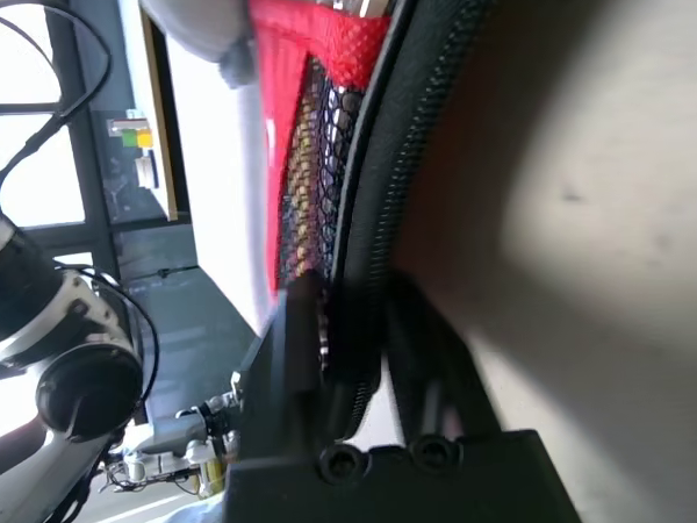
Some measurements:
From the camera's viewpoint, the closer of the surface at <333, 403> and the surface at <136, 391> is the surface at <333, 403>.
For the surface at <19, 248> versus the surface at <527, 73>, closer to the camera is the surface at <527, 73>.
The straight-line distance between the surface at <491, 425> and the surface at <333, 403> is 5.4 centimeters.
